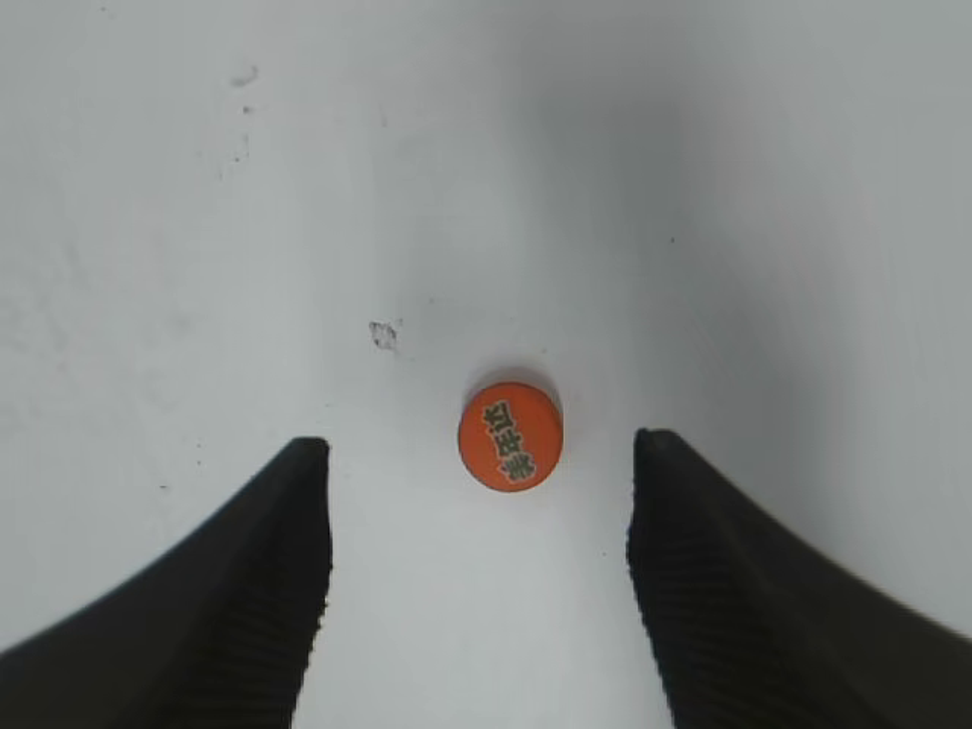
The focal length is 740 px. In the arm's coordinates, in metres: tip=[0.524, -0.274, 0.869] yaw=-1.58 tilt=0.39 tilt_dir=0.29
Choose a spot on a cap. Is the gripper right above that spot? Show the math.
Cap: at (511, 436)
Where the gripper would land: (509, 420)
Gap right in the picture ≈ 0.000 m
Gap up in the picture ≈ -0.004 m
Picture right, in the arm's axes = (cos(yaw), sin(yaw)) = (cos(-1.58), sin(-1.58)) = (-0.009, -1.000)
Picture up, in the arm's axes = (-sin(yaw), cos(yaw)) = (1.000, -0.009)
Move = gap right × picture right + gap up × picture up = 0.000 × (-0.009, -1.000) + (-0.004) × (1.000, -0.009) = (-0.004, 0.000) m
Goal = tip + move = (0.524, -0.274) + (-0.004, 0.000) = (0.520, -0.274) m
Distance to move = √((-0.004)² + 0.000²) = 0.004 m
Lined up (within 0.02 m)? 0.004 < 0.02, so yes
